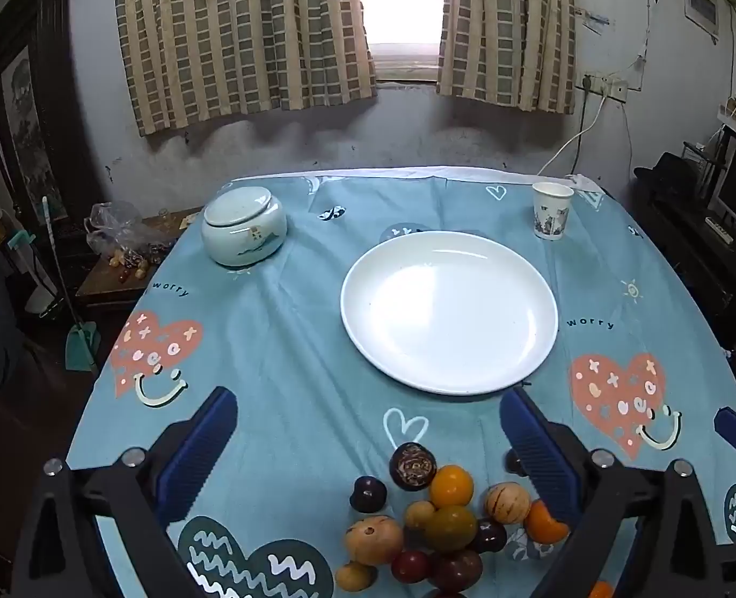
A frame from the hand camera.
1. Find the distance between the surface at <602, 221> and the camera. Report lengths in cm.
51
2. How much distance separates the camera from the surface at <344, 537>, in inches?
9
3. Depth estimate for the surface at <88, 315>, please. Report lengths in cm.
111
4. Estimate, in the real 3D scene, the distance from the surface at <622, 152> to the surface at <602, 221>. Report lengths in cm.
84
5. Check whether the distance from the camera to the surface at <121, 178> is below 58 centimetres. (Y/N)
N.
